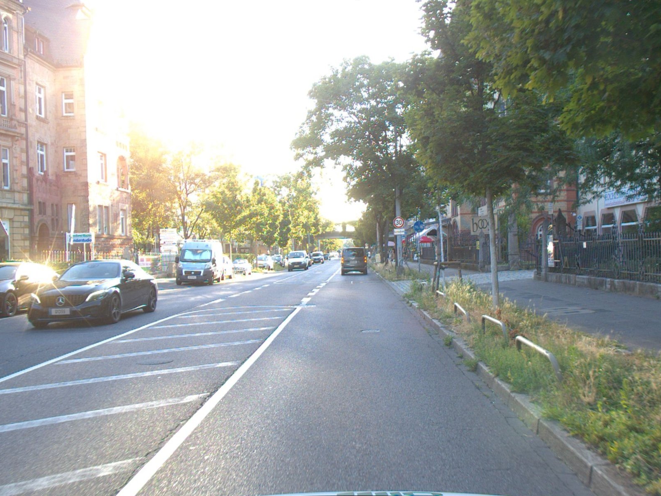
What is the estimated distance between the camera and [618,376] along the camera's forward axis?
6540mm

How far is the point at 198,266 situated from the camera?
38.6m

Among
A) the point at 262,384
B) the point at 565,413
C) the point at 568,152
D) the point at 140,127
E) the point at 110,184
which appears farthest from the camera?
the point at 140,127

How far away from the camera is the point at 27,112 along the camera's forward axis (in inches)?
1612

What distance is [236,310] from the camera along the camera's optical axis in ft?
58.9

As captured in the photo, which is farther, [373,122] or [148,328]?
[373,122]

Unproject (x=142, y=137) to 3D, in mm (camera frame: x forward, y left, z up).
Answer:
(65787, 18298, 10263)

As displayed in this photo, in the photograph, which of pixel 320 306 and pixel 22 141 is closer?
pixel 320 306

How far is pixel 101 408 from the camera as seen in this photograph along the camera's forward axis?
22.3 ft

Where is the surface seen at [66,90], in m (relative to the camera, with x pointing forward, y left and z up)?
(44.99, 17.55, 9.99)

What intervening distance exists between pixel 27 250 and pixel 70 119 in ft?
31.5

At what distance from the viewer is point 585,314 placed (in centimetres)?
1274

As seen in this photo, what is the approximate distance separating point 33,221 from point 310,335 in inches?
1329

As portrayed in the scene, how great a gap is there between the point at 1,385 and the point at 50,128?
39518 mm

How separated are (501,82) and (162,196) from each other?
57923 mm

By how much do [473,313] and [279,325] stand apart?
4.19m

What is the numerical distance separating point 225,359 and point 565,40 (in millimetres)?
6536

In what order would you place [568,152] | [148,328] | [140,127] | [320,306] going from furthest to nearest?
[140,127], [320,306], [148,328], [568,152]

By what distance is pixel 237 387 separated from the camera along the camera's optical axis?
25.0ft

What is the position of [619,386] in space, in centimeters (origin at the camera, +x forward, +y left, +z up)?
(617, -271, -124)

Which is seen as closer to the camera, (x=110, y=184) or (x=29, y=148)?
(x=29, y=148)

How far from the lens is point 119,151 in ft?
167

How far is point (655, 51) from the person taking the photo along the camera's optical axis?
4.64 m
